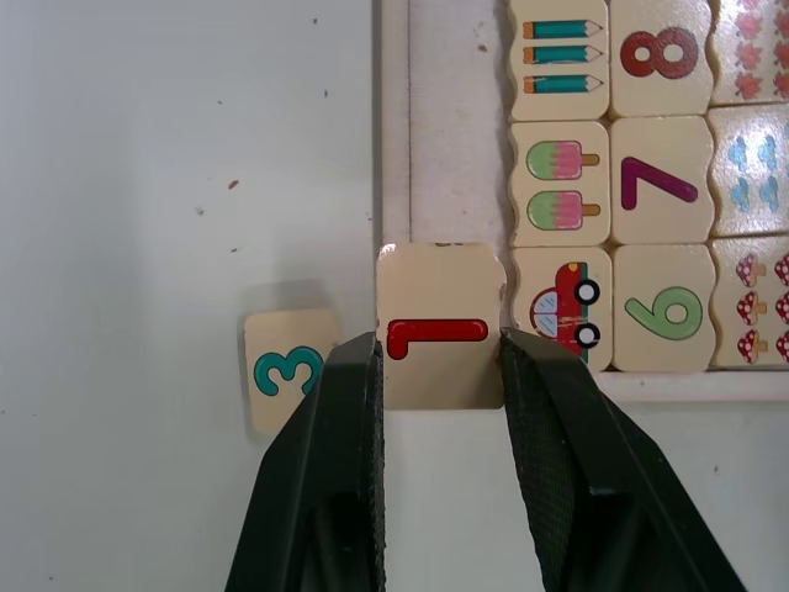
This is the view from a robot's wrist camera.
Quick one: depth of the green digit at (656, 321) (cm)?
Around 13.5 cm.
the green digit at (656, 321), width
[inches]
Around 0.5 in.
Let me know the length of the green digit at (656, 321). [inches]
Around 0.8 in.
